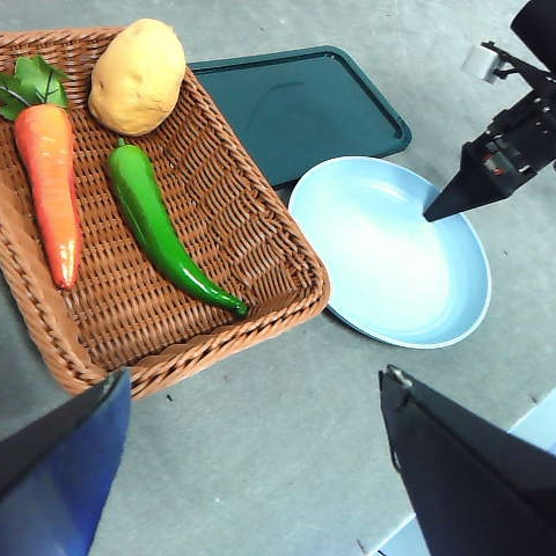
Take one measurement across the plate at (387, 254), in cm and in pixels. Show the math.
Real span ≈ 19.6 cm
Edges: (357, 157), (434, 348)
Apparent span = √((434 - 357)² + (348 - 157)²) = 206 px
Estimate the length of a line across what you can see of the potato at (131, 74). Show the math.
Real span ≈ 6.6 cm
Edges: (95, 64), (179, 88)
Apparent span = √((179 - 95)² + (88 - 64)²) = 87 px
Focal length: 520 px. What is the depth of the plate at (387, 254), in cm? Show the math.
Depth = focal length · real span / apparent span = 520 · 19.6 / 206 = 49.5 cm
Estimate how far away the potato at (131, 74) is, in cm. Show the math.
Depth = focal length · real span / apparent span = 520 · 6.6 / 87 = 39.4 cm
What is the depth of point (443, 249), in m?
0.514
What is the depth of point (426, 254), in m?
0.507
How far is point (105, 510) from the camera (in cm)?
31.0
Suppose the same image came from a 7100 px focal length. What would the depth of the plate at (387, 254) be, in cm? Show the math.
Depth = focal length · real span / apparent span = 7100 · 19.6 / 206 = 675.5 cm
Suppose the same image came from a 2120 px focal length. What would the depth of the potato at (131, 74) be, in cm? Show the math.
Depth = focal length · real span / apparent span = 2120 · 6.6 / 87 = 160.8 cm
